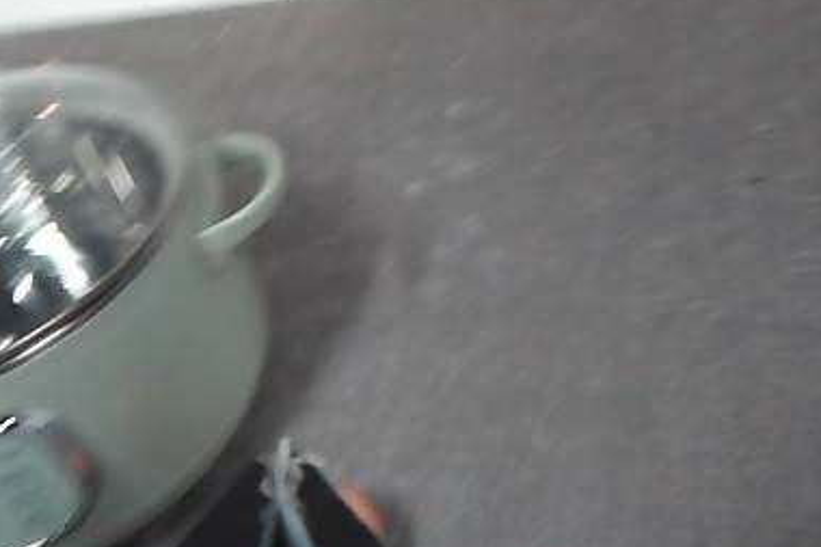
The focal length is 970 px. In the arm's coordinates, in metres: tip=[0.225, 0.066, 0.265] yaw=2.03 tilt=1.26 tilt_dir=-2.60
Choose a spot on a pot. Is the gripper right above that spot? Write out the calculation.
Pot: pixel (16, 405)
Spot straight below the gripper: below the picture
Offset right in the picture: about -0.131 m
Offset up in the picture: about 0.162 m
Picture right, in the arm's axes = (cos(yaw), sin(yaw)) = (cos(2.03), sin(2.03)) = (-0.443, 0.896)
Picture up, in the arm's axes = (-sin(yaw), cos(yaw)) = (-0.896, -0.443)
Move = offset right * picture right + offset up * picture up = -0.131 * (-0.443, 0.896) + 0.162 * (-0.896, -0.443) = (-0.087, -0.189) m
Goal = tip + move = (0.225, 0.066) + (-0.087, -0.189) = (0.138, -0.123) m
Distance to move = sqrt((-0.087)^2 + (-0.189)^2) = 0.208 m
Lined up (within 0.02 m)? 0.208 >= 0.02, so no
